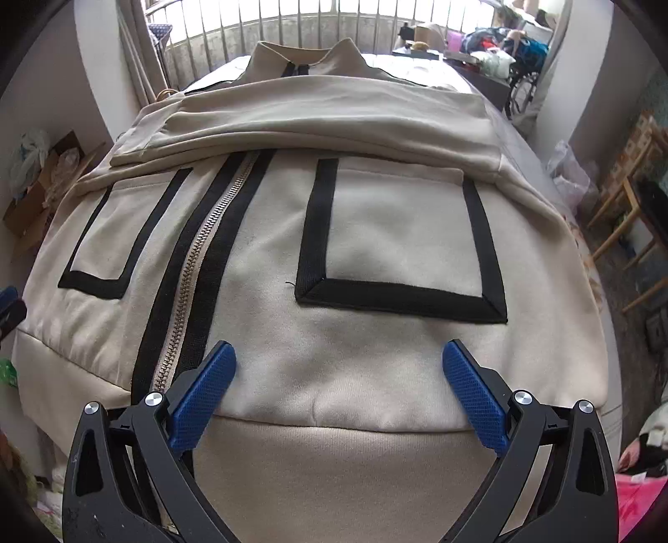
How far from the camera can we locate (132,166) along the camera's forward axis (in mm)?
173

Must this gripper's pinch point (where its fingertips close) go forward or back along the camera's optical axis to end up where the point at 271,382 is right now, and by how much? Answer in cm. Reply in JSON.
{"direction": "back", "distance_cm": 2.9}

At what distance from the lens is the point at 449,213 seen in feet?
0.483

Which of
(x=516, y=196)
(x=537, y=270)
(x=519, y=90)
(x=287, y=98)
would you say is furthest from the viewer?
(x=519, y=90)

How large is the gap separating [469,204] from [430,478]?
0.163 m

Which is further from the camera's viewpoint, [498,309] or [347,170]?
[347,170]

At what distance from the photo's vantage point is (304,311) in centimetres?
11.4

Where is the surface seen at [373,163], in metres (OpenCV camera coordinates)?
(0.023, -0.079, 0.170)

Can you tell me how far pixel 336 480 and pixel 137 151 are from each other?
0.309 m

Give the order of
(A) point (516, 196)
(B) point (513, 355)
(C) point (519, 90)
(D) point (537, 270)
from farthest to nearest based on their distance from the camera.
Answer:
(C) point (519, 90)
(A) point (516, 196)
(D) point (537, 270)
(B) point (513, 355)

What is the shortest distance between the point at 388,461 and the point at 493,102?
128.1 centimetres

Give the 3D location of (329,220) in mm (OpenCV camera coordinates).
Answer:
(-6, -30, 140)

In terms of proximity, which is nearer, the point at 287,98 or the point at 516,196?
the point at 516,196

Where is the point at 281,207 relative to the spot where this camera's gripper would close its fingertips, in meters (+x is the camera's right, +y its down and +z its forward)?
(-0.036, -0.076, 0.016)

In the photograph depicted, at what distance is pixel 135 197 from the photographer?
0.517ft

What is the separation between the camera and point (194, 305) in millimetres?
113

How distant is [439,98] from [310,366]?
317 mm

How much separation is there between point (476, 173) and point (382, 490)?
21.2cm

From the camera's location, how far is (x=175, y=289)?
117mm

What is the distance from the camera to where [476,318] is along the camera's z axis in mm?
113

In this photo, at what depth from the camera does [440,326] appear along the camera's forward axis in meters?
0.113

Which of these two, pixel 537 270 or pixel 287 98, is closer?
pixel 537 270

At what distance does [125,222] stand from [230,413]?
16.4 cm

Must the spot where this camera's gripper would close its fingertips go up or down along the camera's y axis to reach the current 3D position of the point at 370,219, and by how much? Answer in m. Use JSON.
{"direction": "up", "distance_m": 0.067}

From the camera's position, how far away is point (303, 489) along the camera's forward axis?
0.077 m

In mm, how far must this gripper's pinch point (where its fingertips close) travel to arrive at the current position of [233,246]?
78

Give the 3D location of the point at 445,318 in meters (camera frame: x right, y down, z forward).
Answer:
(0.050, 0.020, 0.114)
